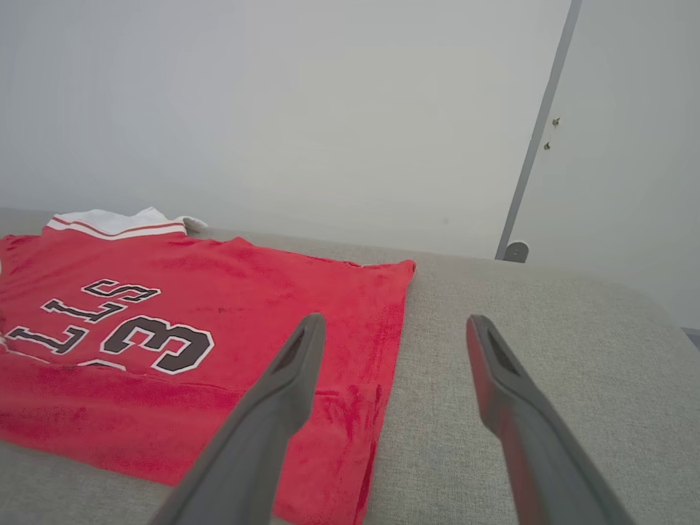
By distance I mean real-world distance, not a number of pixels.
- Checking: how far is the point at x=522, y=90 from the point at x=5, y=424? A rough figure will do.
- 25 in
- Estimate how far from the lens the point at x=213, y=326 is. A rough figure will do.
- 12 in
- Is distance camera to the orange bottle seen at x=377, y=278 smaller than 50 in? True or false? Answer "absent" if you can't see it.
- absent
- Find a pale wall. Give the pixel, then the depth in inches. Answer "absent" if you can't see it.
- x=216, y=109, 22 in
